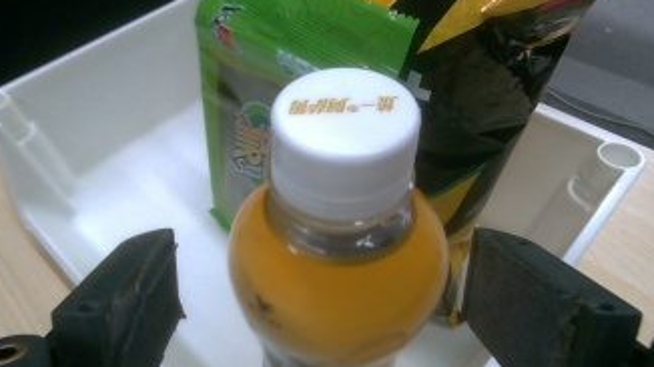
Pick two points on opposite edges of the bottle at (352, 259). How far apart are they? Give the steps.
True size ≈ 5.6 cm
Edge pixels: (234, 220), (442, 289)
Size in pixels = √((442 - 234)² + (289 - 220)²) = 219 px
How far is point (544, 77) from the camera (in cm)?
15.4
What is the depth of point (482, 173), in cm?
17.3
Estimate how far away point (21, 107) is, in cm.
26.4
